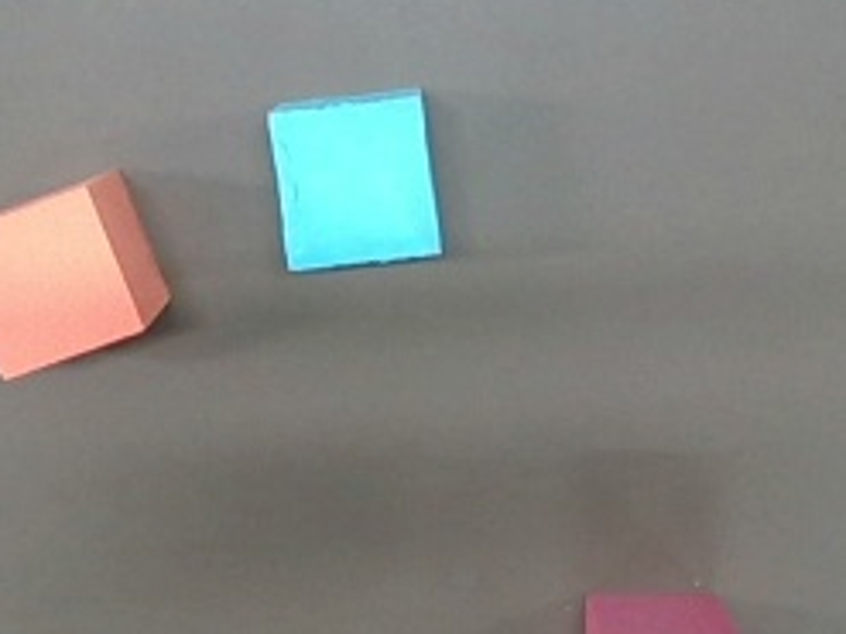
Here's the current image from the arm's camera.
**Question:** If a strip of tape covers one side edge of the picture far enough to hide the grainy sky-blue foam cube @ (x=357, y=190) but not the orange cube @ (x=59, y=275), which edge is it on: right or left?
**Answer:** Right.

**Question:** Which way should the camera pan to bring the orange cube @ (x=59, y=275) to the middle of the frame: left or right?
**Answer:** Left.

